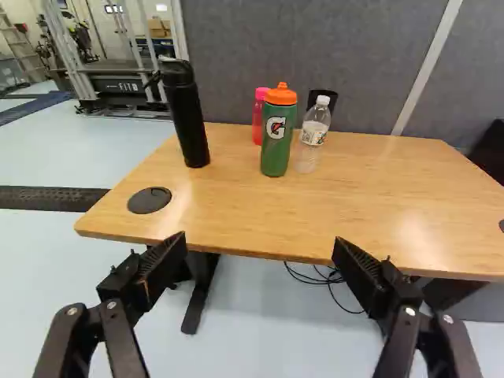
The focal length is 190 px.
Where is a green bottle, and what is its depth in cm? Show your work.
Location: (275, 153)
Opposite edges: (262, 129), (292, 130)
Span in the image = √((292 - 262)² + (130 - 129)²) = 30 px
Actual span ≈ 7.0 cm
Depth = focal length × actual span / span in the image = 190 × 7.0 / 30 = 44.3 cm
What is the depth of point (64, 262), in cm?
95.9
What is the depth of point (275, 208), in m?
0.41
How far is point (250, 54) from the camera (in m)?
0.66
